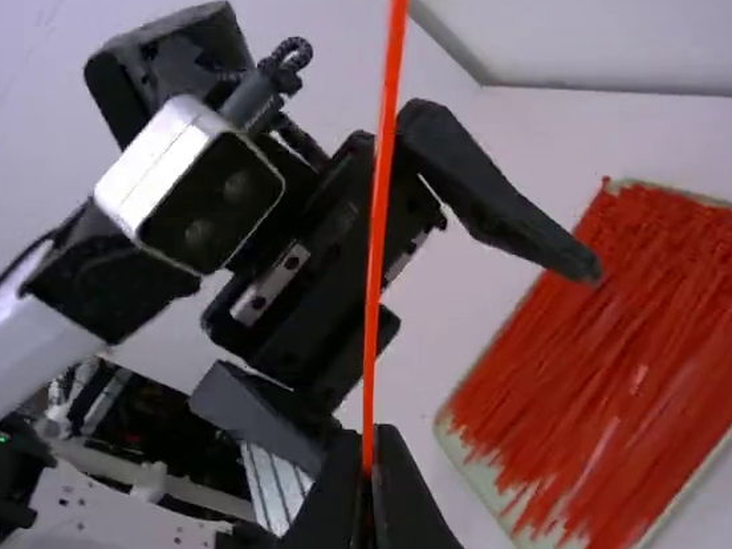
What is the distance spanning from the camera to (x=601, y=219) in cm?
58.3

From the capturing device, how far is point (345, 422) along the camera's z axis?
2.540 ft

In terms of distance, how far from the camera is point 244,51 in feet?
0.749

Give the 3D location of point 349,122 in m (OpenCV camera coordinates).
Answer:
(-0.028, -0.260, 0.886)

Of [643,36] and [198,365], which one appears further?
[198,365]

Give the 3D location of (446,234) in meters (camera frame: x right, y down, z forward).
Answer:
(0.125, -0.063, 0.812)

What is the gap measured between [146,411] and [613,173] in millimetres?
1873

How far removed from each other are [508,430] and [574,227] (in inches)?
9.73

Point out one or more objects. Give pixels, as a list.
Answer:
- loose ties [629,338]
- strap [385,207]

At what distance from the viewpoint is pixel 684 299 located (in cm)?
46.4

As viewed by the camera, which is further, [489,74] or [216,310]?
[489,74]

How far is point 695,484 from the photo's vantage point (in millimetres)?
402

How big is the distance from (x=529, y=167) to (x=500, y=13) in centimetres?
22.5

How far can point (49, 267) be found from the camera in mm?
250

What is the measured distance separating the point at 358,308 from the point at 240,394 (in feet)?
0.204

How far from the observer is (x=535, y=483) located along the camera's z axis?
49.8 cm

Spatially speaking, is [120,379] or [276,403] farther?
[120,379]

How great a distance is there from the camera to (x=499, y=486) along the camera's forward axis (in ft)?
1.735
